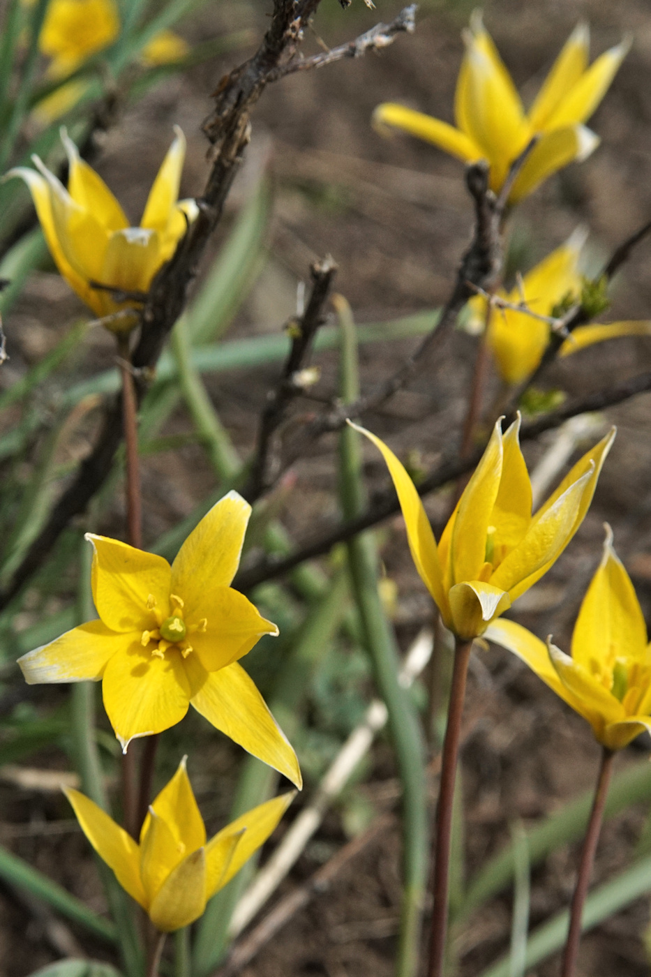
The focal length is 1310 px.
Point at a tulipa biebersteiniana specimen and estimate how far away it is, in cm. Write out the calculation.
Pixel: (171, 641)
Opposite edges: (95, 535), (297, 784)
Span in the image = √((297 - 95)² + (784 - 535)²) = 321 px
Real span ≈ 5.4 cm
Distance = focal length × real span / span in the image = 1310 × 5.4 / 321 = 22.0 cm
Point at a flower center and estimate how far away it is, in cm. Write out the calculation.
Pixel: (170, 629)
Opposite edges: (153, 656), (183, 602)
Span in the image = √((183 - 153)² + (656 - 602)²) = 62 px
Real span ≈ 1.1 cm
Distance = focal length × real span / span in the image = 1310 × 1.1 / 62 = 23.2 cm
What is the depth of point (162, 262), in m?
0.263
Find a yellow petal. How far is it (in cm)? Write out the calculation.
Pixel: (414, 523)
Opposite edges: (350, 421), (446, 608)
Span in the image = √((446 - 350)² + (608 - 421)²) = 210 px
Real span ≈ 3.5 cm
Distance = focal length × real span / span in the image = 1310 × 3.5 / 210 = 21.8 cm
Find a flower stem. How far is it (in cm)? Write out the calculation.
Pixel: (133, 540)
Opposite edges: (125, 333), (133, 833)
Span in the image = √((133 - 125)² + (833 - 333)²) = 500 px
Real span ≈ 9.6 cm
Distance = focal length × real span / span in the image = 1310 × 9.6 / 500 = 25.2 cm
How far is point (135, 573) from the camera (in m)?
0.226
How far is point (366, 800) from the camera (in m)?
0.383
